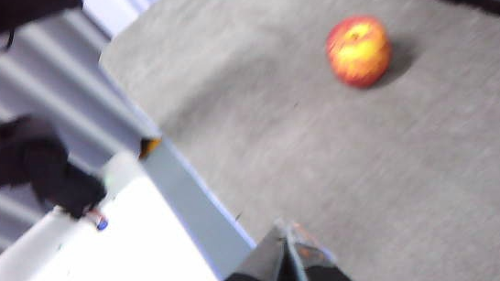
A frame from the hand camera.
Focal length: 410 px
Measured across, the apple comes to 67 millimetres.
In this image, the depth of the apple is roughly 438 millimetres.
